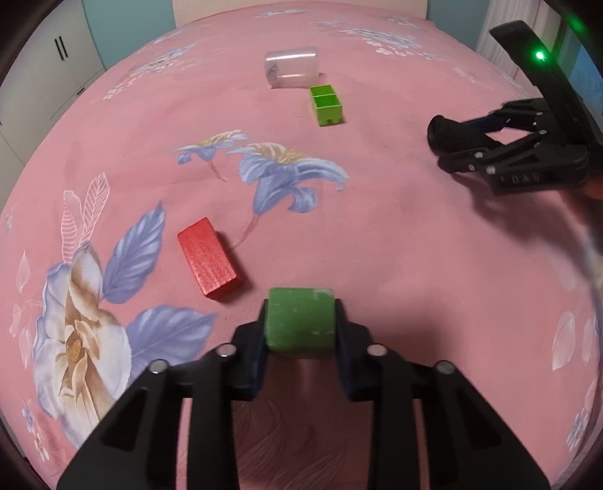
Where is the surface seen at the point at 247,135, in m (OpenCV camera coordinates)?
(-0.046, -0.093, 0.166)

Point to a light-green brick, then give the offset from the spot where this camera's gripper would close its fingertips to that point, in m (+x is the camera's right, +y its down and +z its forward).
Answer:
[326,105], offset (0.019, -0.159, 0.039)

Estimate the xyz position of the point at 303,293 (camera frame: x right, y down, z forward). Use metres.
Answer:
(0.000, 0.019, 0.101)

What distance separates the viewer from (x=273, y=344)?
8.9cm

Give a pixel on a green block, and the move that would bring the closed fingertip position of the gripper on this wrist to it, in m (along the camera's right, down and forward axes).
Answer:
(300, 320), offset (-0.001, -0.005, -0.037)

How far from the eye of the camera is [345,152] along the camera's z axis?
0.158 m

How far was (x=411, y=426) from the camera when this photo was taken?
0.043m

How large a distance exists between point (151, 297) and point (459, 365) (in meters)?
0.184

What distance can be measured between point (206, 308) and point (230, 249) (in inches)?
1.40

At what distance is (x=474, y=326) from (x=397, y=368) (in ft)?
0.269

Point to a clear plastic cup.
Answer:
(292,67)

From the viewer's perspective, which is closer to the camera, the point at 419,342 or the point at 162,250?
the point at 419,342

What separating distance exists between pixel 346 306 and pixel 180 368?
8.3 centimetres

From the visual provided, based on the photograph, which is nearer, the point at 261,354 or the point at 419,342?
the point at 261,354

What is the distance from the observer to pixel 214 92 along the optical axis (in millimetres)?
208

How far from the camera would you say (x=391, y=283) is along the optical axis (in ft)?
0.389

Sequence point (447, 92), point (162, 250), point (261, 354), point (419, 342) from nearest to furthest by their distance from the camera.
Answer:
point (261, 354) < point (419, 342) < point (162, 250) < point (447, 92)

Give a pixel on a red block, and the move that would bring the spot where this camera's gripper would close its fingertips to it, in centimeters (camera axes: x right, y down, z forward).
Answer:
(207, 260), offset (-4.9, -3.0, -2.1)

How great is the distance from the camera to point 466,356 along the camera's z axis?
9.9 centimetres

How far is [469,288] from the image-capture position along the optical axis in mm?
116

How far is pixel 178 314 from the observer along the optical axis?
11.0 cm
